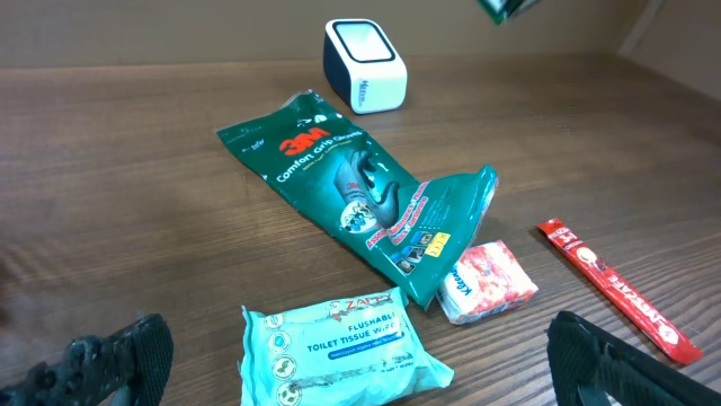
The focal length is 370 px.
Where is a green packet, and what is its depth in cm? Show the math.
Position in the image: (336, 353)
Opposite edges: (242, 364), (419, 342)
Size in pixels = √((419 − 242)² + (364 − 342)²) = 178 px
Real size ≈ 10.9 cm
Distance from the camera = focal length × real size / size in pixels = 370 × 10.9 / 178 = 22.7 cm
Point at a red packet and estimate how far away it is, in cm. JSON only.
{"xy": [622, 293], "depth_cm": 31.4}
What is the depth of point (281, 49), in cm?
59.6
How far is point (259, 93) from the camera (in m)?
0.513
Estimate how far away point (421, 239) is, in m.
0.296
